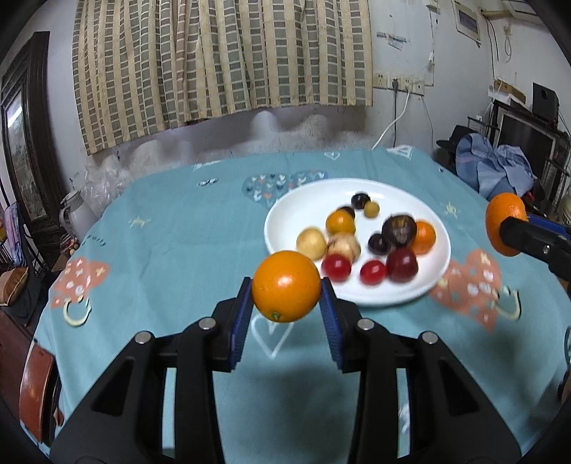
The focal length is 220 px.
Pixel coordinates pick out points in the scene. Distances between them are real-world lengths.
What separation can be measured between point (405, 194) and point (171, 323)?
0.39 meters

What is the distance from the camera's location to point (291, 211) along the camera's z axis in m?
0.34

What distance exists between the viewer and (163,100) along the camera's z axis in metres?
0.72

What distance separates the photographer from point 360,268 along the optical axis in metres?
0.25

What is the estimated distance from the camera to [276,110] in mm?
914

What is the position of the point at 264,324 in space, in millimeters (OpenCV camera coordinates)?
(-21, 100, 207)

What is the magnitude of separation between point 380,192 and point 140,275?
1.336ft

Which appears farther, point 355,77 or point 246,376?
point 355,77

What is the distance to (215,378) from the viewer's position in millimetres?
160

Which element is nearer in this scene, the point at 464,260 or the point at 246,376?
the point at 246,376

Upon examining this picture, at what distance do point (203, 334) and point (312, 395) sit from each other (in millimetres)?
140

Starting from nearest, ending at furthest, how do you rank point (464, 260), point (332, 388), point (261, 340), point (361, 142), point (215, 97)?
point (332, 388) → point (261, 340) → point (464, 260) → point (215, 97) → point (361, 142)

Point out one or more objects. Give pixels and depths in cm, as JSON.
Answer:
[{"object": "smooth orange", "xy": [286, 285], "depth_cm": 10.1}, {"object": "worktop", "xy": [171, 242], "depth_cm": 31.4}, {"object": "white plate", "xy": [421, 210], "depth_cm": 30.2}]

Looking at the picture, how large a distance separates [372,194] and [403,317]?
0.23 meters

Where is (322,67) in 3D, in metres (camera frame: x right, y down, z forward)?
(0.147, -0.621, 0.689)

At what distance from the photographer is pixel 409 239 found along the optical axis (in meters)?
0.23

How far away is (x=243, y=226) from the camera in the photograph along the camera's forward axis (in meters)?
0.34

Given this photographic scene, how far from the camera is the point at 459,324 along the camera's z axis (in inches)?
6.66
